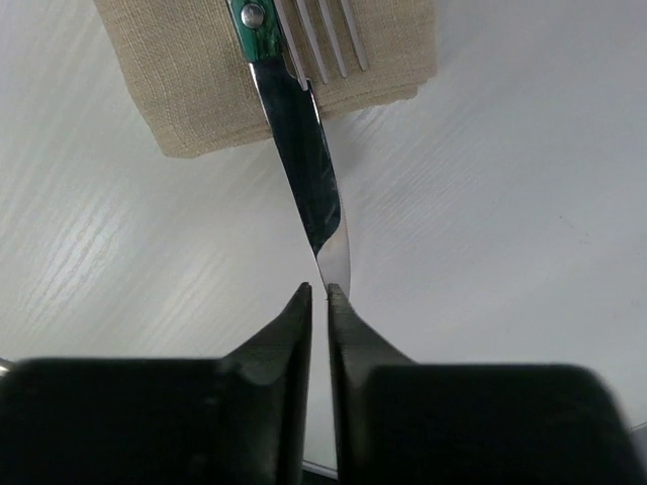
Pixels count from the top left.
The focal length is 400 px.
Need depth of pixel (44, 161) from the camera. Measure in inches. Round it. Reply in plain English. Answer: The estimated depth of pixel (44, 161) from the camera is 6 in.
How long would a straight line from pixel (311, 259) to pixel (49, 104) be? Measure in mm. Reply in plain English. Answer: Pixel (311, 259) and pixel (49, 104) sit about 125 mm from each other.
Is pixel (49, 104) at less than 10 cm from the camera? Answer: no
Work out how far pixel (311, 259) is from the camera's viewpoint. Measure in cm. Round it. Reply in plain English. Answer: From the viewpoint of this photo, pixel (311, 259) is 20 cm away.
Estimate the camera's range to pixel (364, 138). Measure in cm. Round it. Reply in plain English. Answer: The camera sees pixel (364, 138) at a depth of 16 cm.
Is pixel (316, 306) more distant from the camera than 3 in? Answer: yes
